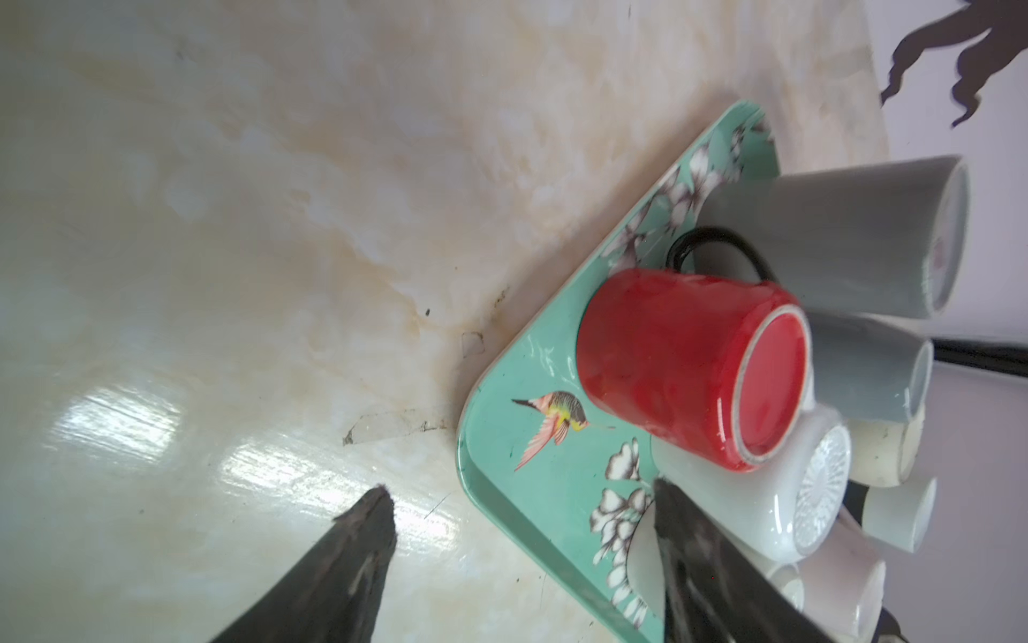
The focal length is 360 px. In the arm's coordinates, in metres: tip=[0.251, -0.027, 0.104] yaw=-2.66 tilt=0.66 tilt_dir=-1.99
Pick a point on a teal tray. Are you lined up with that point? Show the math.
Teal tray: pixel (565, 505)
Spot straight below the gripper: (421, 409)
Offset right in the picture ~ 0.091 m
Offset up in the picture ~ -0.076 m
Picture right, in the arm's axes = (cos(yaw), sin(yaw)) = (cos(-2.66), sin(-2.66)) = (-0.886, -0.463)
Picture up, in the arm's axes = (-sin(yaw), cos(yaw)) = (0.463, -0.886)
Move = offset right * picture right + offset up * picture up = 0.091 * (-0.886, -0.463) + (-0.076) * (0.463, -0.886) = (-0.116, 0.025) m
New position = tip + move = (0.251, -0.027) + (-0.116, 0.025) = (0.135, -0.002) m
Length of the move = sqrt((-0.116)**2 + 0.025**2) = 0.119 m
Lined up (within 0.02 m)? 0.119 >= 0.02, so no
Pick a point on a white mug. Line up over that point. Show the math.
White mug: pixel (776, 505)
Spot straight below the gripper: (421, 409)
Offset right in the picture ~ 0.157 m
Offset up in the picture ~ -0.050 m
Picture right, in the arm's axes = (cos(yaw), sin(yaw)) = (cos(-2.66), sin(-2.66)) = (-0.886, -0.463)
Picture up, in the arm's axes = (-sin(yaw), cos(yaw)) = (0.463, -0.886)
Move = offset right * picture right + offset up * picture up = 0.157 * (-0.886, -0.463) + (-0.050) * (0.463, -0.886) = (-0.162, -0.028) m
New position = tip + move = (0.251, -0.027) + (-0.162, -0.028) = (0.089, -0.055) m
Length of the move = sqrt((-0.162)**2 + (-0.028)**2) = 0.164 m
Lined up before the move (within 0.02 m)? 0.164 >= 0.02, so no
